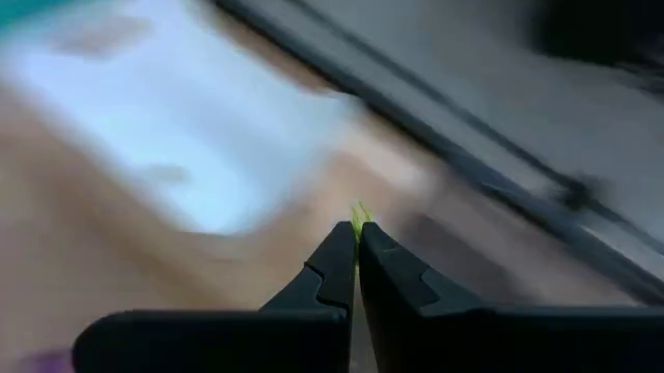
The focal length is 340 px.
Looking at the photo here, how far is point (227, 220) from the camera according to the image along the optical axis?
0.257 meters

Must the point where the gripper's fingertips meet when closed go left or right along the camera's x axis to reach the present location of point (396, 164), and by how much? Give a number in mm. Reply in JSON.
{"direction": "right", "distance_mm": 52}

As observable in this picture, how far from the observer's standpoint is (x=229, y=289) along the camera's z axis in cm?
23.9

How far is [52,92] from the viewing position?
0.938 ft

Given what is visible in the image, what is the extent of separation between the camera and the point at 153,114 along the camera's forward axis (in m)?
0.291

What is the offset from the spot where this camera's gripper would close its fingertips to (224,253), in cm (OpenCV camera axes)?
(-8.8, 3.2, 13.7)

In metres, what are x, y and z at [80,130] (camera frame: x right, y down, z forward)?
(-0.204, -0.045, 0.273)

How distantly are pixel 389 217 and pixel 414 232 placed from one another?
2.5 centimetres

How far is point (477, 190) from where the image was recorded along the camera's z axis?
1.046ft

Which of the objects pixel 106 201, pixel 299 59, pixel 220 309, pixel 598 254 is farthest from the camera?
pixel 299 59

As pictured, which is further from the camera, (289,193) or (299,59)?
(299,59)

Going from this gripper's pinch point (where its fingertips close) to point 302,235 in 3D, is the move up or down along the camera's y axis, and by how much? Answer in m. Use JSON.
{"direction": "down", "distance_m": 0.022}

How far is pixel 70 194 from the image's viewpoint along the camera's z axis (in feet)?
0.819

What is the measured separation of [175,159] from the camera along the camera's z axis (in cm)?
27.5

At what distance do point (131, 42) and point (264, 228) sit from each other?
22.2cm

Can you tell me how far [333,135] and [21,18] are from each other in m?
0.302

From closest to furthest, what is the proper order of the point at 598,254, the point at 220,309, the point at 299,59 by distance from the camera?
the point at 220,309 → the point at 598,254 → the point at 299,59

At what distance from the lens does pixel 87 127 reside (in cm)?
27.3

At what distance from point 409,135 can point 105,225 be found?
0.888 feet

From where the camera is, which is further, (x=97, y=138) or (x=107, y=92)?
(x=107, y=92)

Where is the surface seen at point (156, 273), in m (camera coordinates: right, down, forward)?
(-0.122, 0.062, 0.235)

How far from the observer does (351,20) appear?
0.416m

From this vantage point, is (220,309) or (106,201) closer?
(220,309)

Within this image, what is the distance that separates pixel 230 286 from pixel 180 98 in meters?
0.176

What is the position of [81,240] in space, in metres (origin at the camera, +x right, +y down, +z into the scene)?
(-0.175, 0.040, 0.236)

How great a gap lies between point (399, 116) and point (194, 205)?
0.664 ft

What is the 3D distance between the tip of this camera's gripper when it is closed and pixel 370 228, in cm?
1.1
